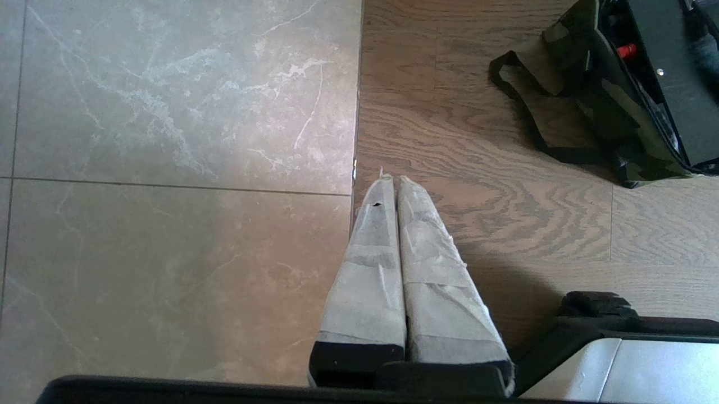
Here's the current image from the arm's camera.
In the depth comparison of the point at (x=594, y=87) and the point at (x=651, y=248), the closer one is the point at (x=594, y=87).
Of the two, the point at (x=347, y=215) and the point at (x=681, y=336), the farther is the point at (x=347, y=215).
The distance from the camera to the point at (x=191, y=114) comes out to 62 centimetres.
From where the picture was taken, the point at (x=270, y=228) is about 61 centimetres away.
